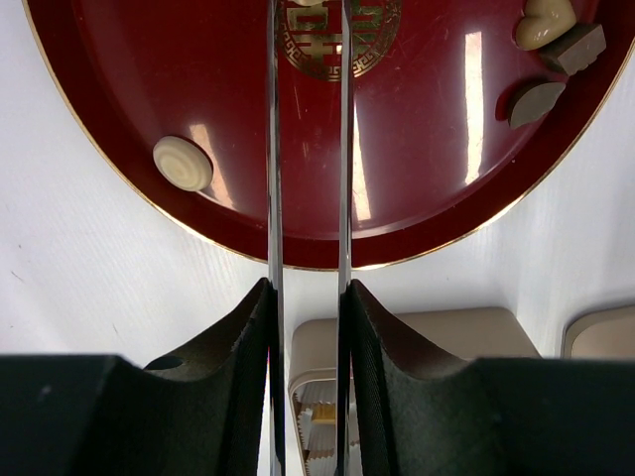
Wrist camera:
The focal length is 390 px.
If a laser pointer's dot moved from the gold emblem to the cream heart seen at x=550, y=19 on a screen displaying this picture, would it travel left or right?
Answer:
right
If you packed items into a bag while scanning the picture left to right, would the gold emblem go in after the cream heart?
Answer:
no
